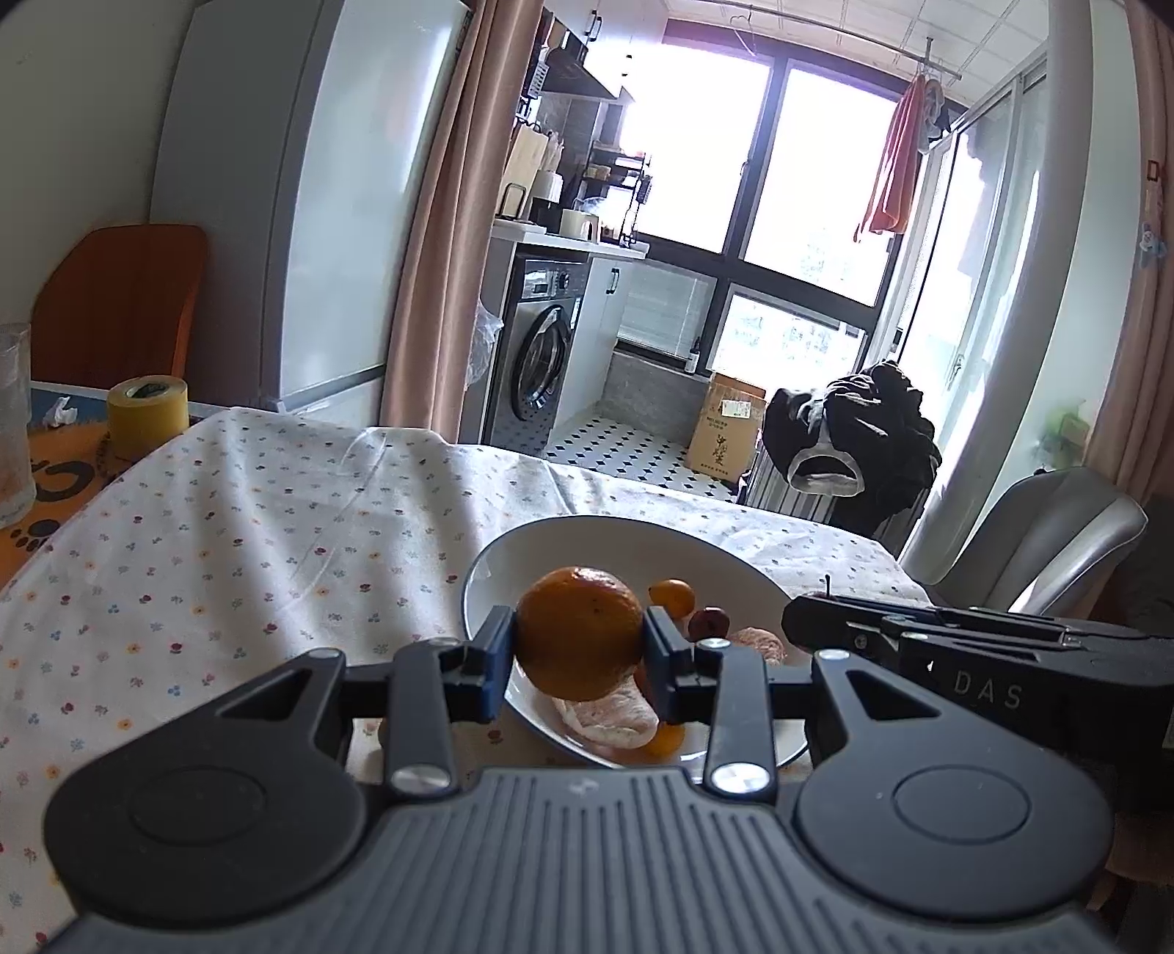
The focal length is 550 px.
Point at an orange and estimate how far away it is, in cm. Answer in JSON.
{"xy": [577, 641], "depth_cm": 13.0}
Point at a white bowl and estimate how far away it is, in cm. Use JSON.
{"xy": [637, 551], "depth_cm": 36.0}
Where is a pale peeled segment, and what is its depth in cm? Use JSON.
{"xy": [621, 720], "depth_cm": 22.5}
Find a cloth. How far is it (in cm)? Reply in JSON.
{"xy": [870, 415], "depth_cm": 109.9}
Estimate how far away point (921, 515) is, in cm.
116.6
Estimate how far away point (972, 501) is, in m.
1.075
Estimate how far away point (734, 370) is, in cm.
274.3
